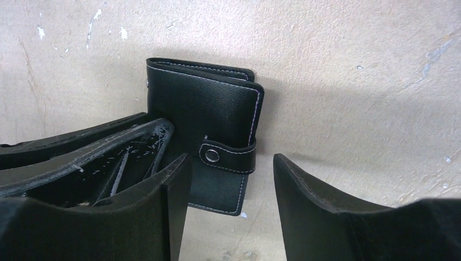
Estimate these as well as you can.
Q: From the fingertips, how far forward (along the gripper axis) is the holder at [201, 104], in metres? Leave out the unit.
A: 0.024
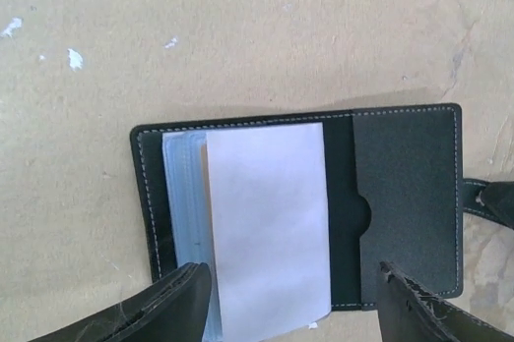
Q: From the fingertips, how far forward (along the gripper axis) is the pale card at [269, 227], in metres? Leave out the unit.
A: 0.034
